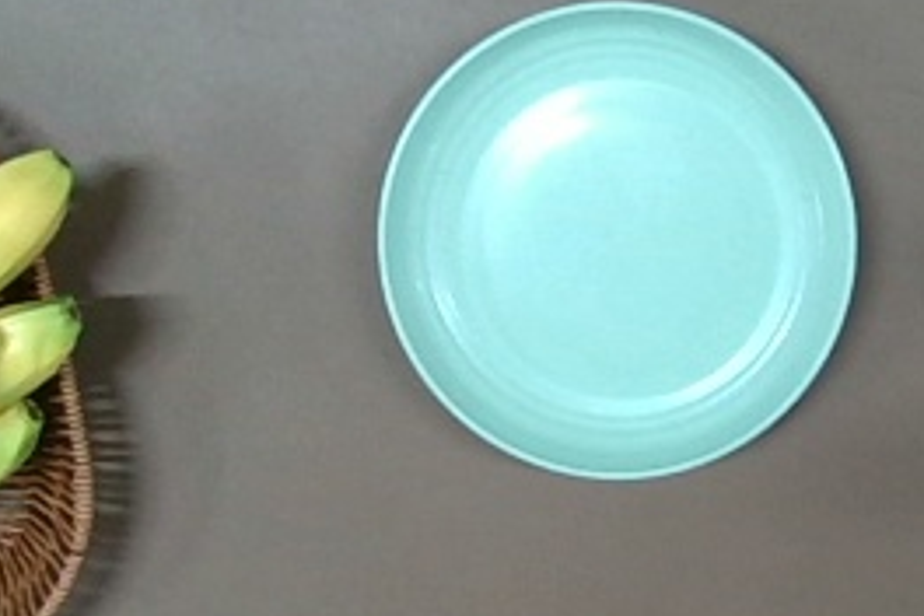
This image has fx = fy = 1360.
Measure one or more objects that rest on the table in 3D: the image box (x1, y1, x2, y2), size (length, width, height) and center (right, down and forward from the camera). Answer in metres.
1. turquoise plate: [378, 4, 858, 480]; [0.194, 0.193, 0.021]; [0.066, -0.027, 0.575] m

